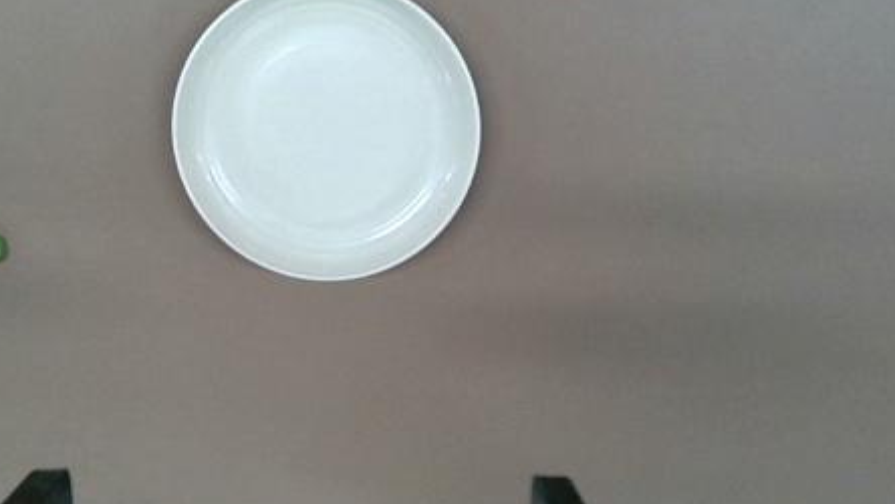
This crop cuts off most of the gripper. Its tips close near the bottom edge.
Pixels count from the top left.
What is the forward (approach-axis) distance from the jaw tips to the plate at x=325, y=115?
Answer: 36.8 centimeters
